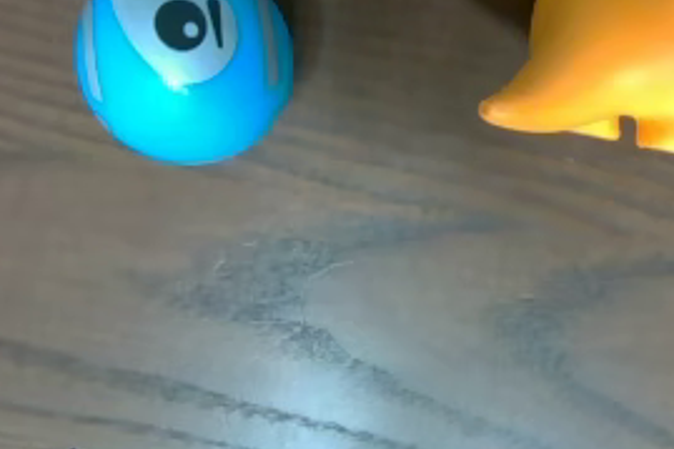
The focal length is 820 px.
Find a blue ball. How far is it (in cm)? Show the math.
Pixel: (184, 38)
Edges: (76, 58), (291, 58)
Size in pixels = 291 - 76 = 215 px
Actual size ≈ 5.6 cm
Distance from the camera = focal length · actual size / size in pixels = 820 · 5.6 / 215 = 21.4 cm
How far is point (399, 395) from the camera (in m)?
0.28
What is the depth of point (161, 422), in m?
0.27
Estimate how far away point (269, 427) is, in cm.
27.5
